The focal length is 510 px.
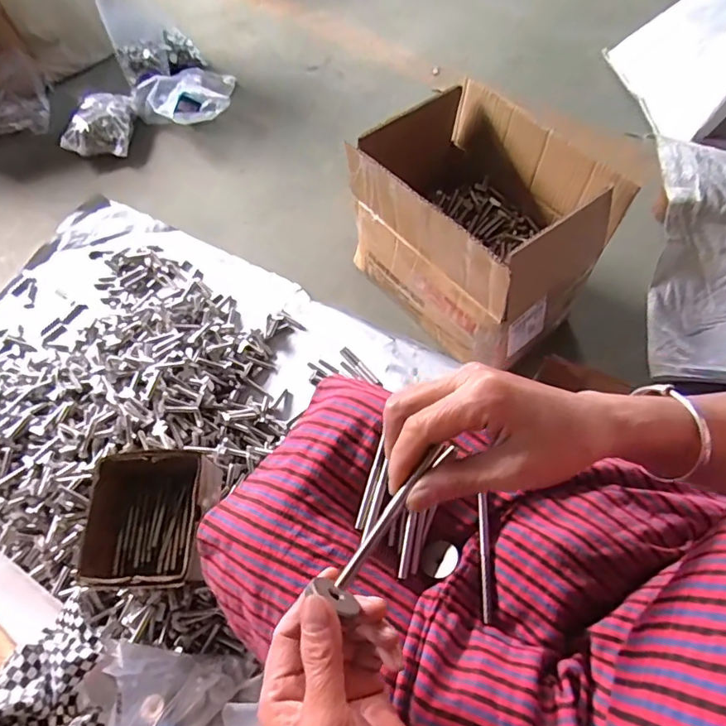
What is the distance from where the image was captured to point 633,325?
871mm

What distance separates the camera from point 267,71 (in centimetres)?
134.4

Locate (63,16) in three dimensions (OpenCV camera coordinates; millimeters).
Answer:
(-719, -830, 1294)

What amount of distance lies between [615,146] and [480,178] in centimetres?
51.7

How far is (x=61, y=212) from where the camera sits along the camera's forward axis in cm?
113.4

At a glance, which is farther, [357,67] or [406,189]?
[357,67]

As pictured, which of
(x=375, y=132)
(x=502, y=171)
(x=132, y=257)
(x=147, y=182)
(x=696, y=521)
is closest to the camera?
(x=696, y=521)

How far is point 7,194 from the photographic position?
1179mm

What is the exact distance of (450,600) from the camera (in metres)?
0.34

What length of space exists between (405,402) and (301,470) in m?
0.14

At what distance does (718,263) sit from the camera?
901mm

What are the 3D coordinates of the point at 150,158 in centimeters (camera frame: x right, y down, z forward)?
(-49.2, -47.1, 122.0)

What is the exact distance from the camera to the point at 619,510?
367 mm

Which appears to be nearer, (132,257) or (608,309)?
(608,309)

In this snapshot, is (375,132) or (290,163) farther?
(290,163)

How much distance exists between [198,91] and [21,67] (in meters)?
0.46

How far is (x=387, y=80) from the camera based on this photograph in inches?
53.34

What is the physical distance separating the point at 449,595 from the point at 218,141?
1185 millimetres

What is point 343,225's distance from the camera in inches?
40.46

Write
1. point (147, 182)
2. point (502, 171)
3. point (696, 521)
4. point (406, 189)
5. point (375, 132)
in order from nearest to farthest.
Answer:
1. point (696, 521)
2. point (406, 189)
3. point (375, 132)
4. point (502, 171)
5. point (147, 182)

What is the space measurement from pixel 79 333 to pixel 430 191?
0.69 m

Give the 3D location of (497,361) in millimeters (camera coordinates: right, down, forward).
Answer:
(213, -1, 791)

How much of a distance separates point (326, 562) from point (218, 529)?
0.09 metres
